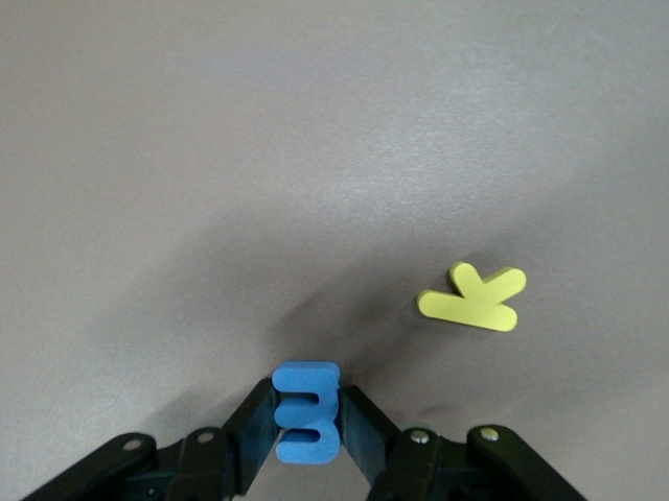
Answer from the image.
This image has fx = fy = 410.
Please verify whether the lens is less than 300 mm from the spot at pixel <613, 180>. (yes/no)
yes
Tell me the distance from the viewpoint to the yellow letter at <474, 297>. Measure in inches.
about 5 in
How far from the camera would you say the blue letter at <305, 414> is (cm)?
about 14 cm
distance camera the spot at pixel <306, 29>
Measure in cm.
about 15 cm
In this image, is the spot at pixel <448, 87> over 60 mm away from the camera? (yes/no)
yes
